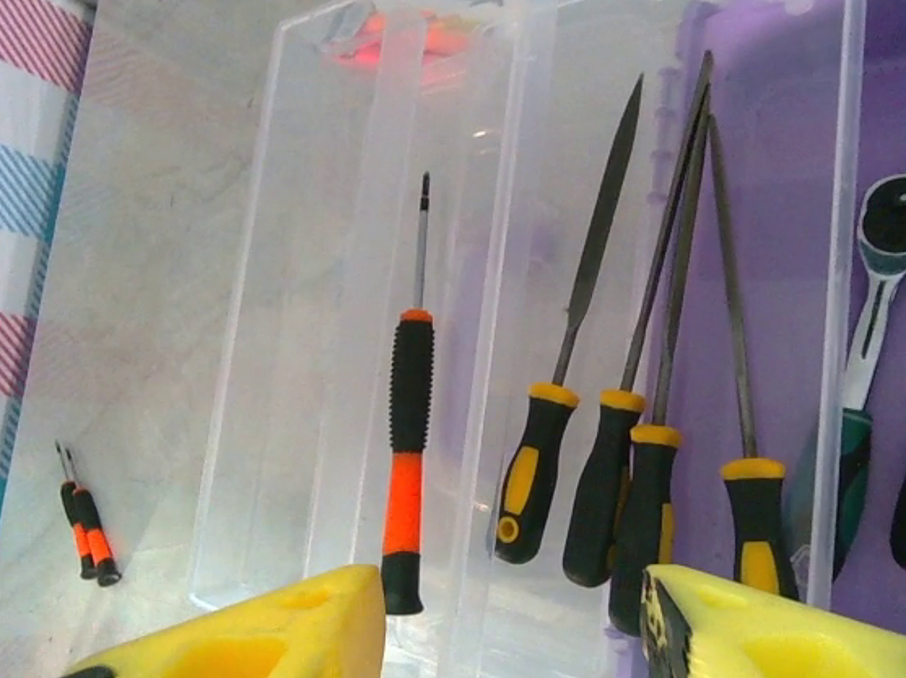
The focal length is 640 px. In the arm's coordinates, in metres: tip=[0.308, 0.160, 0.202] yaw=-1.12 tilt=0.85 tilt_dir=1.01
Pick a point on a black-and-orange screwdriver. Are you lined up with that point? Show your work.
Black-and-orange screwdriver: at (402, 454)
Going straight down, the gripper lands at: (759, 540)
Offset right in the picture: about -0.084 m
Offset up in the picture: about 0.031 m
Picture right, in the arm's axes = (cos(yaw), sin(yaw)) = (cos(-1.12), sin(-1.12)) = (0.436, -0.900)
Picture up, in the arm's axes = (-sin(yaw), cos(yaw)) = (0.900, 0.436)
Move = offset right * picture right + offset up * picture up = -0.084 * (0.436, -0.900) + 0.031 * (0.900, 0.436) = (-0.009, 0.089) m
New position = tip + move = (0.308, 0.160) + (-0.009, 0.089) = (0.299, 0.249) m
Length of the move = sqrt((-0.009)^2 + 0.089^2) = 0.089 m
Lined up (within 0.02 m)? 0.089 >= 0.02, so no
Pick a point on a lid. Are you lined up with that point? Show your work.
Lid: at (298, 373)
Going straight down, the gripper lands at: (759, 540)
Offset right in the picture: about -0.273 m
Offset up in the picture: about 0.101 m
Picture right, in the arm's axes = (cos(yaw), sin(yaw)) = (cos(-1.12), sin(-1.12)) = (0.436, -0.900)
Picture up, in the arm's axes = (-sin(yaw), cos(yaw)) = (0.900, 0.436)
Move = offset right * picture right + offset up * picture up = -0.273 * (0.436, -0.900) + 0.101 * (0.900, 0.436) = (-0.028, 0.290) m
New position = tip + move = (0.308, 0.160) + (-0.028, 0.290) = (0.280, 0.450) m
Length of the move = sqrt((-0.028)^2 + 0.290^2) = 0.291 m
Lined up (within 0.02 m)? 0.291 >= 0.02, so no
